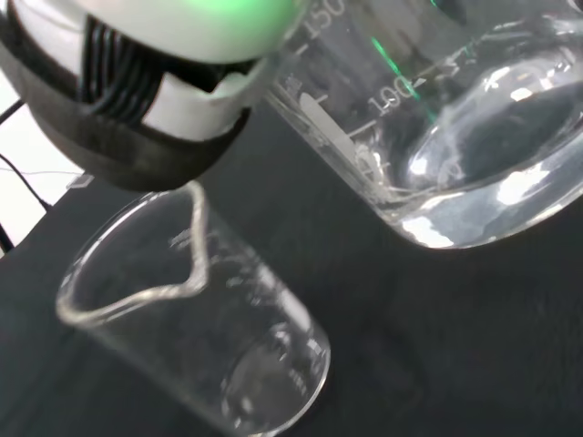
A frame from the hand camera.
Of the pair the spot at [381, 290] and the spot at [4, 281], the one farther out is the spot at [4, 281].
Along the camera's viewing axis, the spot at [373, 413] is 0.225 metres out.
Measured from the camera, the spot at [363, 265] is 0.287 metres away.
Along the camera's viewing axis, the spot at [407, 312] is 0.250 metres out.
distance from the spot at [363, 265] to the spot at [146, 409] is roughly 0.142 metres
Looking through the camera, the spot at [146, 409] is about 0.304 metres away.
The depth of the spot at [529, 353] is 0.207 metres.
